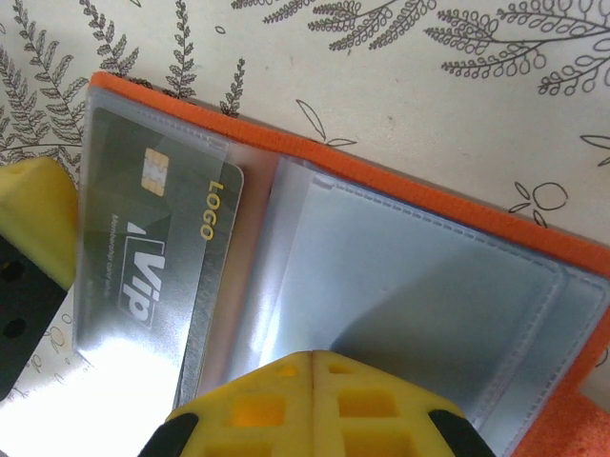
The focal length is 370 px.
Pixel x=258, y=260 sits 10.0 cm from the camera.
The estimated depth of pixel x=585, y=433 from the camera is 7.8 cm.
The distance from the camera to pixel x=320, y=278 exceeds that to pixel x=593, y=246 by 2.4 cm.
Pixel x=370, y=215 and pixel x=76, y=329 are 12.1 cm apart.
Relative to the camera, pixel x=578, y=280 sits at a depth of 7.2 cm.
